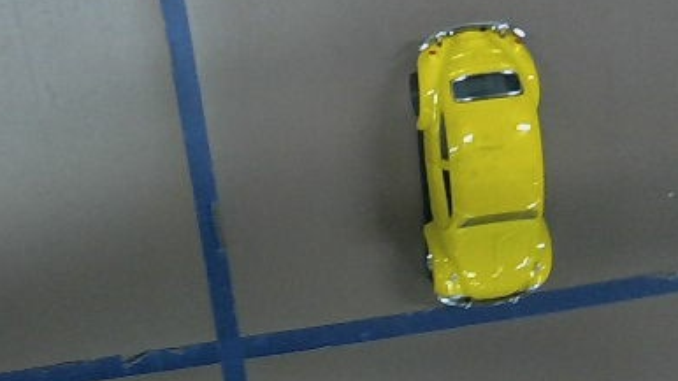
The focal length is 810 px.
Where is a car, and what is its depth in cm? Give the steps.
Location: (475, 83)
Edges: (469, 25), (494, 300)
Span in the image = sqrt((494 - 469)**2 + (300 - 25)**2) = 276 px
Physical span ~ 10.9 cm
Depth = focal length * physical span / span in the image = 810 * 10.9 / 276 = 32.0 cm
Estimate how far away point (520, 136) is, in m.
0.304
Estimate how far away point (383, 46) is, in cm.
33.2
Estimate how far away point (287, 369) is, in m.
0.354
